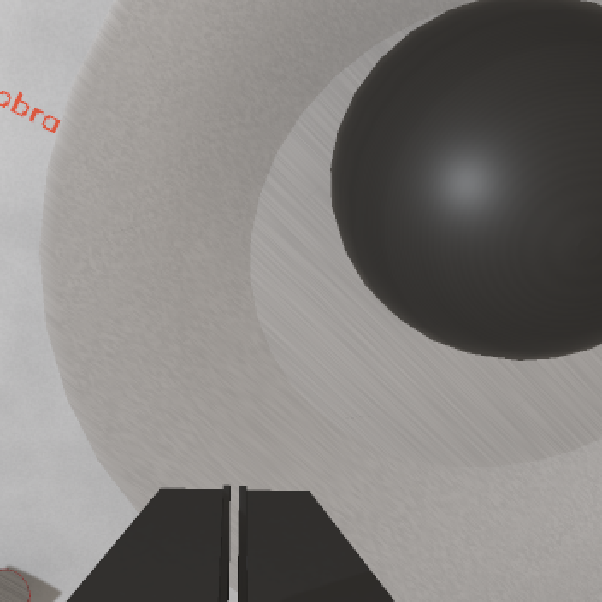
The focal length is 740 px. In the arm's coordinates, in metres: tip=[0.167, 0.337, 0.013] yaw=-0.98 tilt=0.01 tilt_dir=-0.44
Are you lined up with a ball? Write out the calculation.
Ball: at (527, 177)
Where the gripper would land: (234, 207)
Gap right in the picture ≈ 0.042 m
Gap up in the picture ≈ 0.027 m
Picture right, in the arm's axes = (cos(yaw), sin(yaw)) = (cos(-0.98), sin(-0.98)) = (0.557, -0.830)
Picture up, in the arm's axes = (-sin(yaw), cos(yaw)) = (0.830, 0.557)
Move = gap right · picture right + gap up · picture up = 0.042 · (0.557, -0.830) + 0.027 · (0.830, 0.557) = (0.046, -0.020) m
Goal = tip + move = (0.167, 0.337) + (0.046, -0.020) = (0.213, 0.317) m
Length of the move = √(0.046² + (-0.020)²) = 0.050 m
Lined up (within 0.02 m)? 0.050 ≥ 0.02, so no
